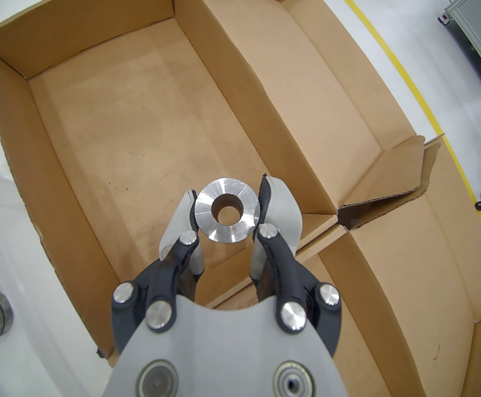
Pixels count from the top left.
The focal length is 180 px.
The span of the short metal cylinder at (x=221, y=193) from edge to edge is 3.8 cm.
